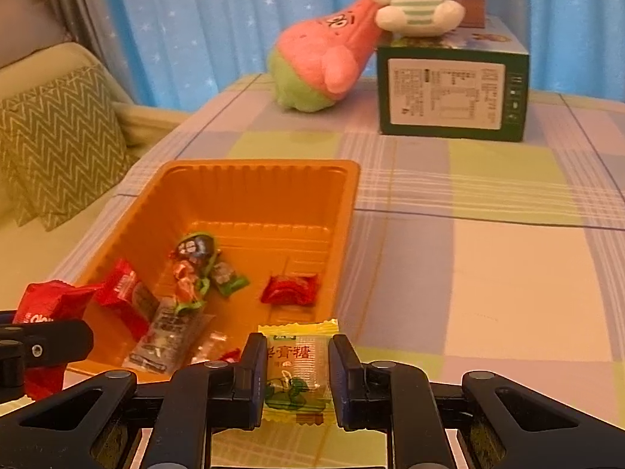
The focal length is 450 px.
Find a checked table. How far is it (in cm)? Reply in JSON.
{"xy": [538, 272], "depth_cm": 37.5}
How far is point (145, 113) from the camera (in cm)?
130.5
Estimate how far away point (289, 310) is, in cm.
37.9
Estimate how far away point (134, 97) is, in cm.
145.2
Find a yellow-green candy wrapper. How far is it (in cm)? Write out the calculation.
Pixel: (298, 368)
Opposite edges: (298, 323), (307, 424)
Span in the image = √((307 − 298)² + (424 − 323)²) = 101 px
True span ≈ 3.3 cm
Distance from the camera = focal length × true span ÷ span in the image = 450 × 3.3 ÷ 101 = 14.7 cm
